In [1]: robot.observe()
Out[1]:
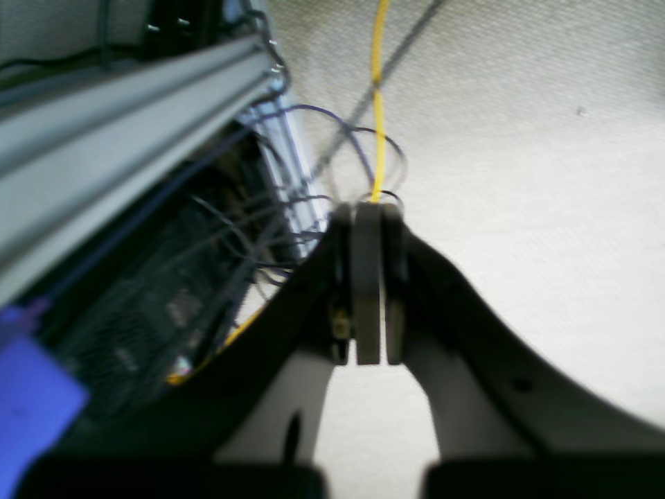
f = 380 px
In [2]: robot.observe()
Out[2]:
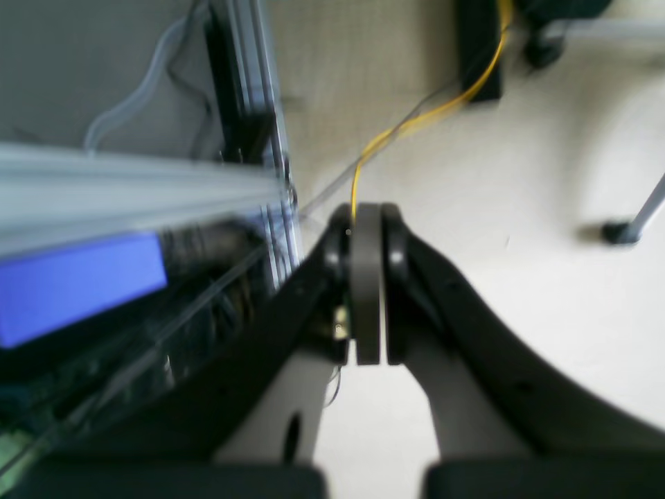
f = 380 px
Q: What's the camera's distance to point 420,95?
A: 55.9 centimeters.
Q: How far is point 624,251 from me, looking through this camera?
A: 56.1 centimeters.
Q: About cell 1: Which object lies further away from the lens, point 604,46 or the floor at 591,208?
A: The floor at 591,208.
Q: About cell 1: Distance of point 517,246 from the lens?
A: 58.1 centimeters.
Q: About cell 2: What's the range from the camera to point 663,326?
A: 57.5 centimeters.
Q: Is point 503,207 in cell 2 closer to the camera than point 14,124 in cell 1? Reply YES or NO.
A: NO.
